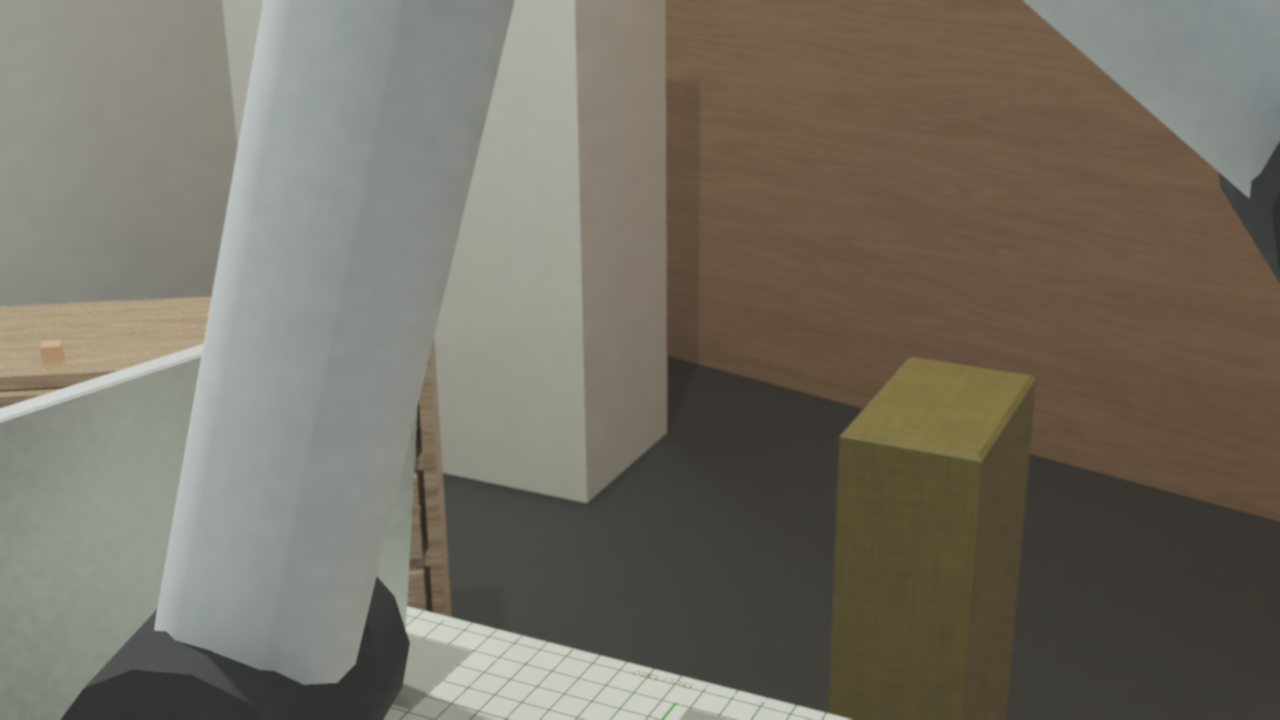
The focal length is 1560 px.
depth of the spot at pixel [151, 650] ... 0.462 m
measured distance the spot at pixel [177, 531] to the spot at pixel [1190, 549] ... 2.333 m
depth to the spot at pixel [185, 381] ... 0.616 m
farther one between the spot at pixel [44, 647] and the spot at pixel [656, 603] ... the spot at pixel [656, 603]
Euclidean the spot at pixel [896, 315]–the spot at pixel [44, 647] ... 2.488 m
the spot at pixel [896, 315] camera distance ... 2.985 m
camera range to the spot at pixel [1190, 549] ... 2.539 m
